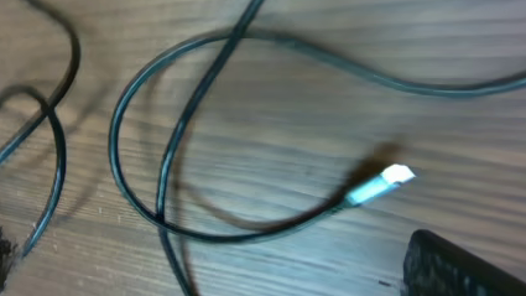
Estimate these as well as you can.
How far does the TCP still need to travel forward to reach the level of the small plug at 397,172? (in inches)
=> Approximately 3.1 in.
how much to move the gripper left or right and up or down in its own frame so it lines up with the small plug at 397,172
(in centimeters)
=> Right by 8.3 cm, down by 3.2 cm.
